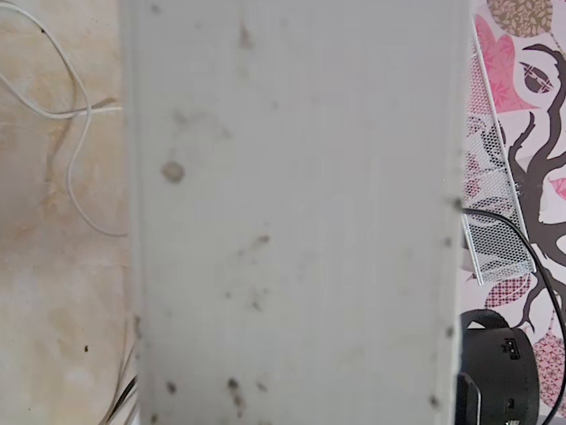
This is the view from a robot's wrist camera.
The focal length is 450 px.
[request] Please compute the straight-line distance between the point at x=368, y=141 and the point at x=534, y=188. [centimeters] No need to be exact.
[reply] ~74 centimeters
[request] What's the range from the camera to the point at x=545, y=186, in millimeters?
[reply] 684 millimeters from the camera.
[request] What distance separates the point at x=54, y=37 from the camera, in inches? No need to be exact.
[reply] It's 17 inches away.
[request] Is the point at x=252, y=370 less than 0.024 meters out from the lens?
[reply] No.
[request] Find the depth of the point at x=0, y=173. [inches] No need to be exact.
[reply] 13 inches from the camera.
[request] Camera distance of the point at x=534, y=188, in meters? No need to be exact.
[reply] Roughly 0.69 meters.
